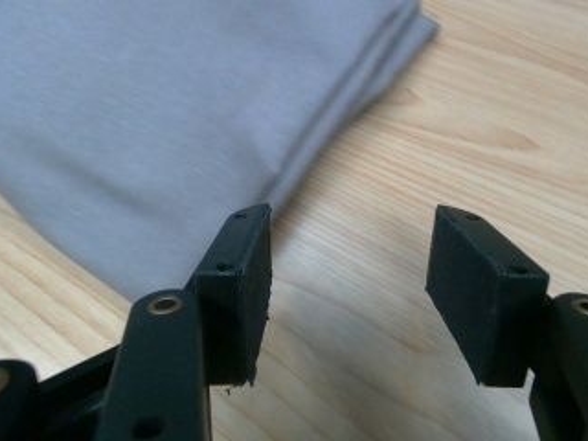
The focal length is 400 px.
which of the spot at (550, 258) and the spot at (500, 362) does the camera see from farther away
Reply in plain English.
The spot at (550, 258) is farther.
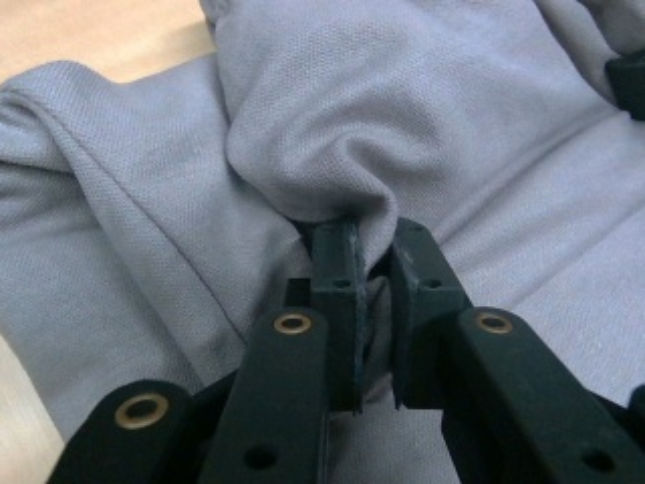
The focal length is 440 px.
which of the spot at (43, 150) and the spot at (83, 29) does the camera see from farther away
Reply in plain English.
The spot at (83, 29) is farther.
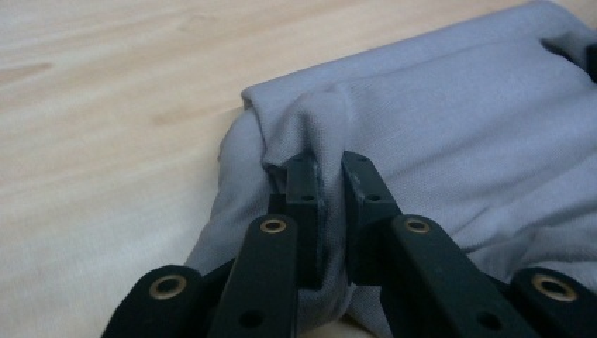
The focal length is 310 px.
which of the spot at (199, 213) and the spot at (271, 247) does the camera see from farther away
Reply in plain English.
The spot at (199, 213) is farther.
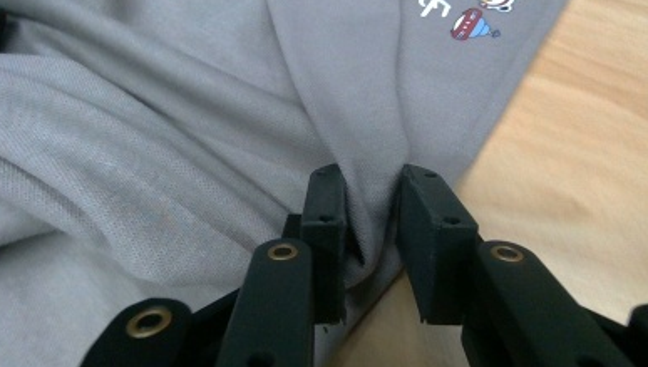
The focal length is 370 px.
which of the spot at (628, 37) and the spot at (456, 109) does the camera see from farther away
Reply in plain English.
The spot at (628, 37) is farther.
